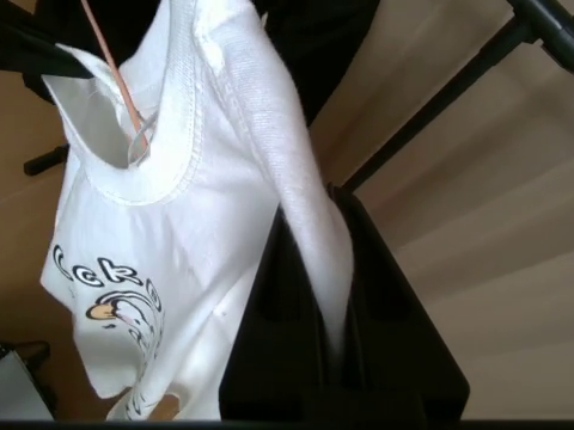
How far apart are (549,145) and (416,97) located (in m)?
0.223

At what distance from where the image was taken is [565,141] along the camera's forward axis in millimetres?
568

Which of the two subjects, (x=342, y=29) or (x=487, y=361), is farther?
(x=487, y=361)

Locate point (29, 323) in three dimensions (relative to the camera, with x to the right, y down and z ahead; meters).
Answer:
(-0.693, 0.291, 1.032)

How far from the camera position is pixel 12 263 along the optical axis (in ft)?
3.517

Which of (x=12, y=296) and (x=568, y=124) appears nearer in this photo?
(x=568, y=124)

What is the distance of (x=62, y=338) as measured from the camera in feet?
3.442

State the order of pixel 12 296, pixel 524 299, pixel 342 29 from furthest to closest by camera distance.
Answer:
pixel 12 296 → pixel 524 299 → pixel 342 29

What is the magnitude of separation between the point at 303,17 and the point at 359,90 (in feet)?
0.871

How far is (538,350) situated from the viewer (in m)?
0.796

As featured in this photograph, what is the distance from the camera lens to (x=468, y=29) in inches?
22.17

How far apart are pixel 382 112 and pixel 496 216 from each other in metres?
0.292

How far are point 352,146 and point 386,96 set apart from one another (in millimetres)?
161

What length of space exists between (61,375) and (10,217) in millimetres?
478

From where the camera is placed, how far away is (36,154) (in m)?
1.228

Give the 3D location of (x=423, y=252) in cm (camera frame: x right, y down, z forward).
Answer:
(31.4, 8.6, 88.1)

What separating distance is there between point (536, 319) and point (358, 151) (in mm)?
500

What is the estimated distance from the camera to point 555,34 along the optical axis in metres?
0.299

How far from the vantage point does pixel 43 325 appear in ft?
3.422

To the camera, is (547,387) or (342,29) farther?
(547,387)

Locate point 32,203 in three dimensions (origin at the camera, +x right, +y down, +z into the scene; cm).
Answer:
(-76.7, -3.4, 116.1)

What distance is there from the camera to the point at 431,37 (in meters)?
0.609

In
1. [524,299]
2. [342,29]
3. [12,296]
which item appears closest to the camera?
[342,29]
